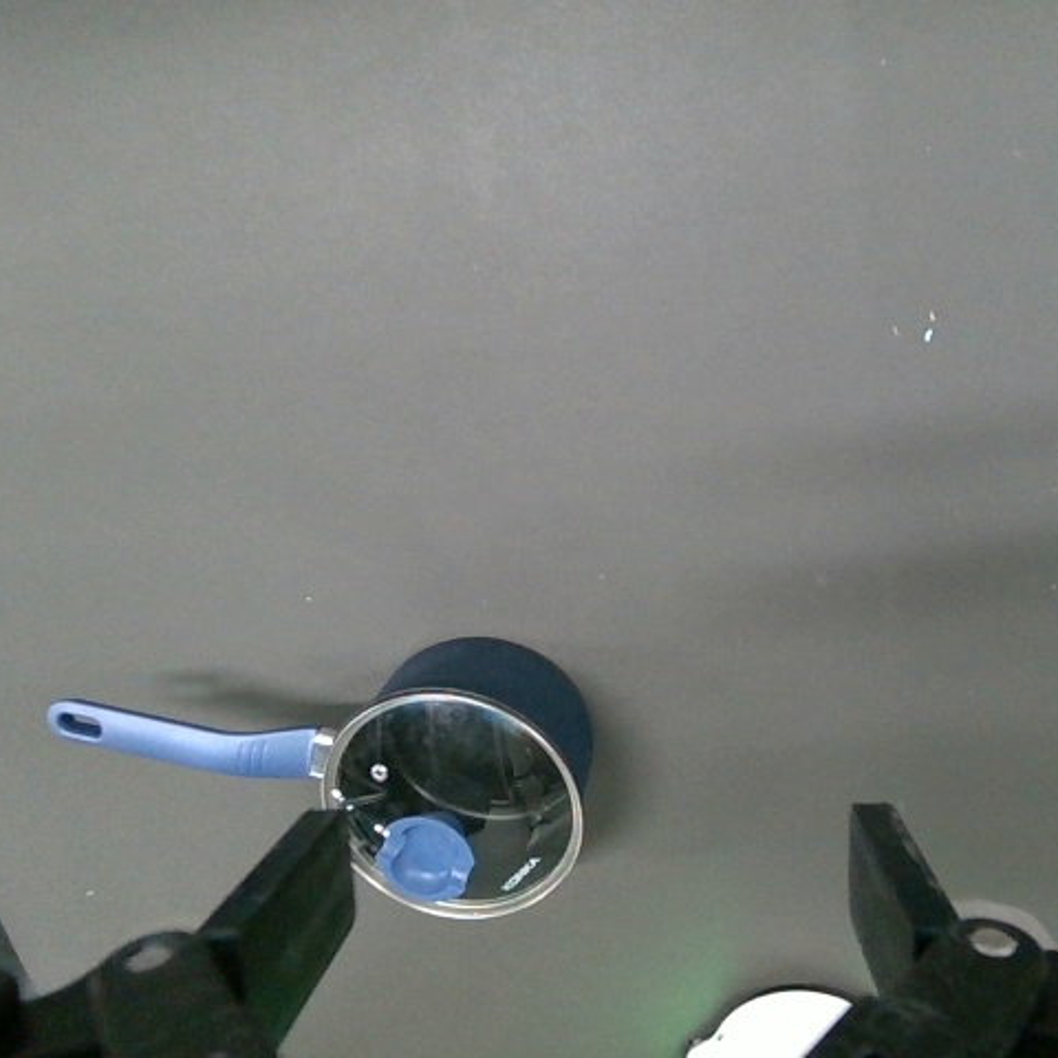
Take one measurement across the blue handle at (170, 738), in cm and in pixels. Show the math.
True span ~ 16.9 cm
Edge pixels: (50, 724), (311, 756)
Span in the image = sqrt((311 - 50)**2 + (756 - 724)**2) = 263 px
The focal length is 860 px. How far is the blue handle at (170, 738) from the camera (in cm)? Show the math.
Depth = focal length * true span / span in the image = 860 * 16.9 / 263 = 55.3 cm
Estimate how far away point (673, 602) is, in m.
0.574
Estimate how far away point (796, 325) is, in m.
0.505
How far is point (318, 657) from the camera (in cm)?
61.5
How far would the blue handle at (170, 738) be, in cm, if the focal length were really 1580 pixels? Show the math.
Depth = focal length * true span / span in the image = 1580 * 16.9 / 263 = 101.5 cm
